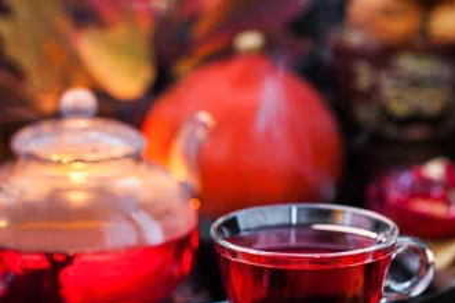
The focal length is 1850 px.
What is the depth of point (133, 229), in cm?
93.0
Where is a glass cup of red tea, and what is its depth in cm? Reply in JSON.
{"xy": [310, 289], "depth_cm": 85.1}
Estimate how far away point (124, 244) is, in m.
0.925
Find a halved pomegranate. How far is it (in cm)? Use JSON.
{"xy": [439, 196], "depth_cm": 113.5}
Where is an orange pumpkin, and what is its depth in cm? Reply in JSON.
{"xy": [250, 134], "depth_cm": 118.9}
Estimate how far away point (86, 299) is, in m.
0.928
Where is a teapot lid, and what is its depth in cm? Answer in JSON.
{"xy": [77, 134], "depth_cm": 95.4}
